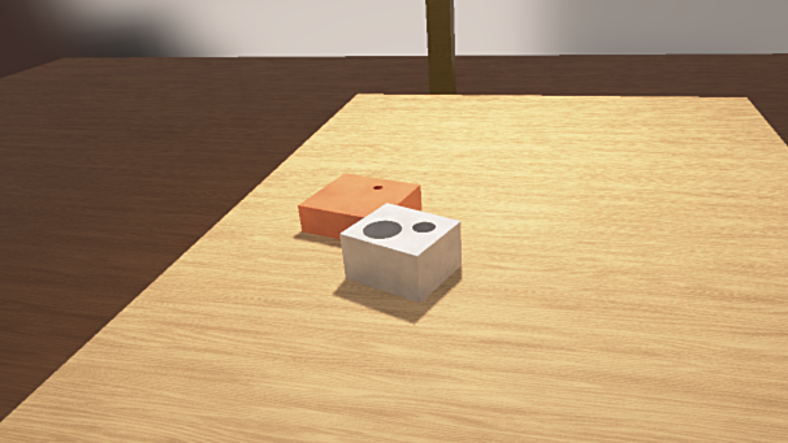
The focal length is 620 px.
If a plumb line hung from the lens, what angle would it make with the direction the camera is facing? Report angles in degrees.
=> 63°
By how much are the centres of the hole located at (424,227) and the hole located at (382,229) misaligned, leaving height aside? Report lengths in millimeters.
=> 46 millimetres
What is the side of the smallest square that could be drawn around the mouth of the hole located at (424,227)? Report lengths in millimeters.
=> 26 millimetres
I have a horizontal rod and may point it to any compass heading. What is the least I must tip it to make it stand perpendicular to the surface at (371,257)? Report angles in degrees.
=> 0°
